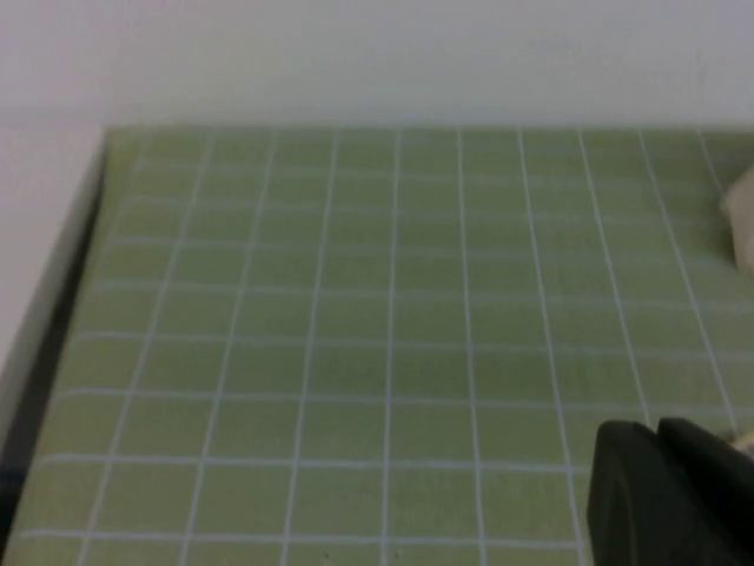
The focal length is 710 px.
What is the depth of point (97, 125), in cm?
58.6
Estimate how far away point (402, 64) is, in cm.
55.8
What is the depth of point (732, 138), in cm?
58.7
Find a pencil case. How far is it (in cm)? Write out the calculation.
Position in the image: (742, 212)
Endpoints: (737, 179), (737, 265)
Apparent size = 265 - 179 = 86 px
Physical size ≈ 5.9 cm
Depth = focal length × physical size / apparent size = 710 × 5.9 / 86 = 48.7 cm
